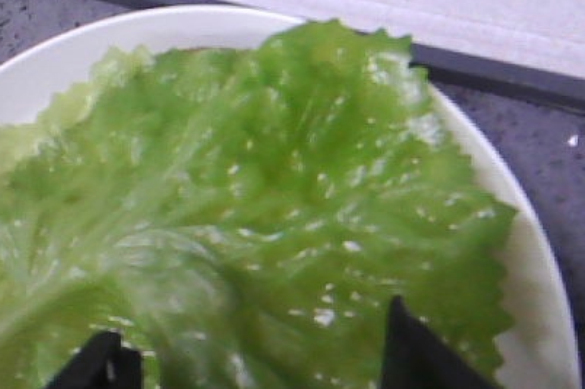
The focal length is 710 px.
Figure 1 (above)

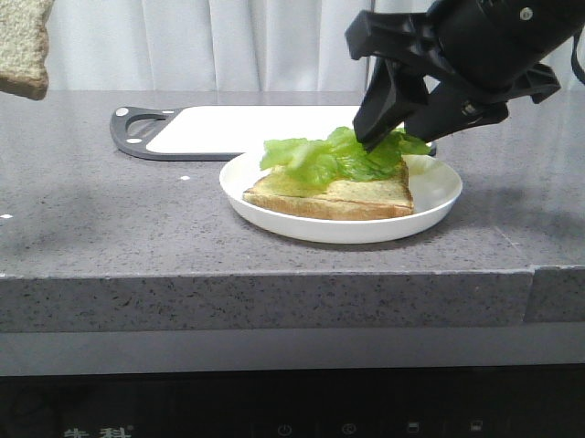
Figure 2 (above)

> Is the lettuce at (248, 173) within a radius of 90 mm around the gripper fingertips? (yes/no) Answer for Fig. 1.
Yes
